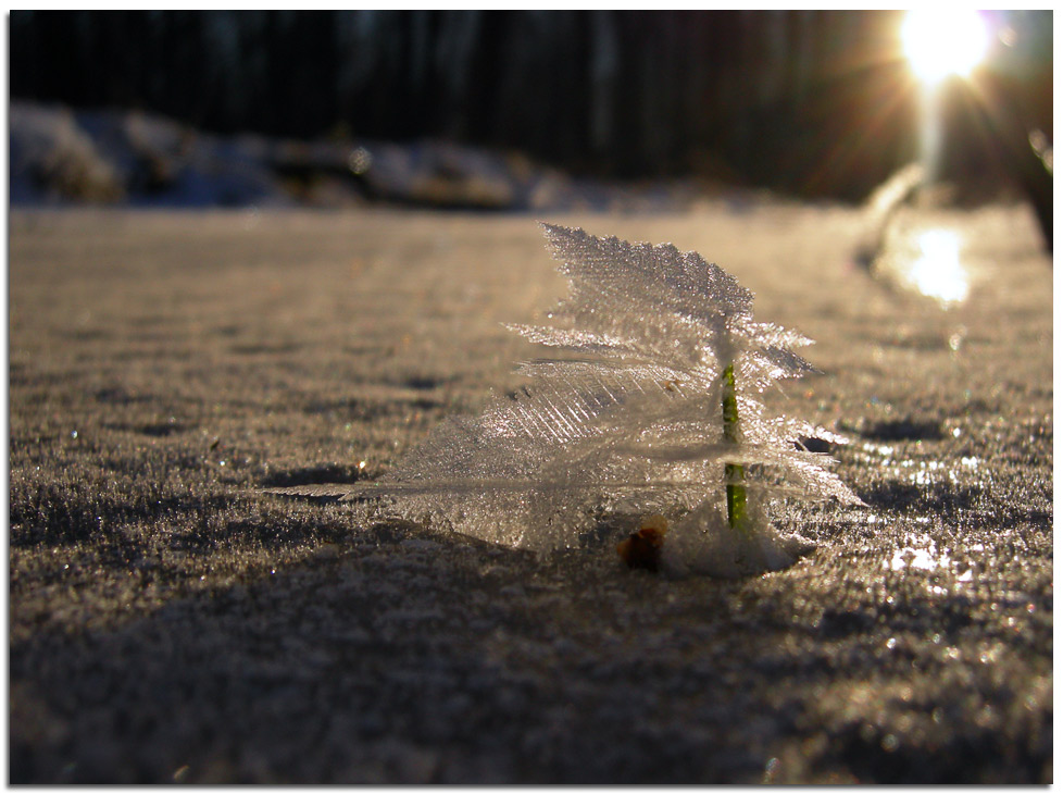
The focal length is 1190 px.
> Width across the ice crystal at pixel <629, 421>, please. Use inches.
2.0 inches.
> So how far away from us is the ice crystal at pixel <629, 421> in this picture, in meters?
0.128 meters.
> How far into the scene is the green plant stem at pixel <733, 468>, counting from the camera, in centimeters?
12.6 centimeters.
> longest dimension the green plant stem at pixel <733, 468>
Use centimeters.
1.8 centimeters.
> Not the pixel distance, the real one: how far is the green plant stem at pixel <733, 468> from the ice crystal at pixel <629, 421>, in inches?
0.5 inches.
